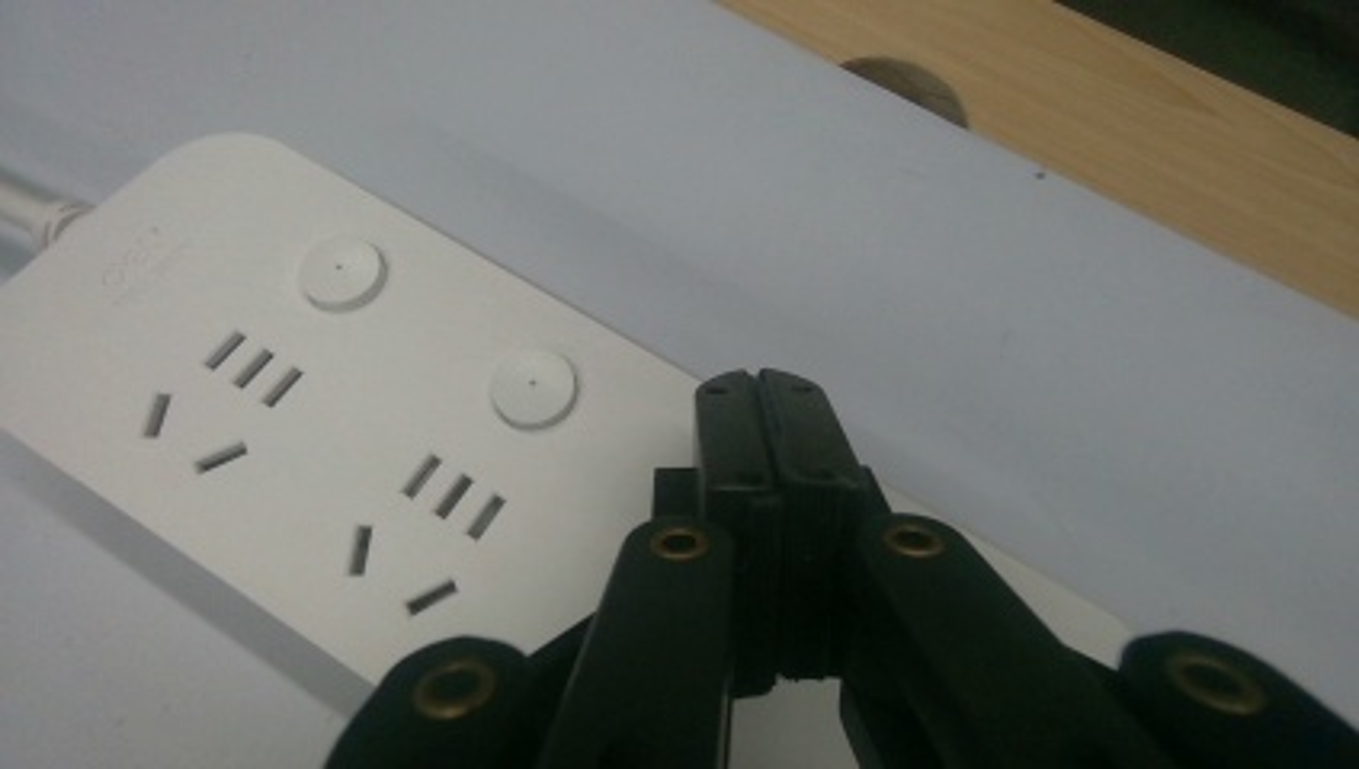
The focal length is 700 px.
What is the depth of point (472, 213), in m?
0.170
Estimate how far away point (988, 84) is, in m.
0.230
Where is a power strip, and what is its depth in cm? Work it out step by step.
Pixel: (366, 424)
Endpoints: (217, 572), (439, 235)
Size in the image = sqrt((439 - 217)^2 + (572 - 235)^2) = 404 px
Actual size: about 6.6 cm
Distance = focal length * actual size / size in the image = 700 * 6.6 / 404 = 11.4 cm
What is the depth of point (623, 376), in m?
0.121
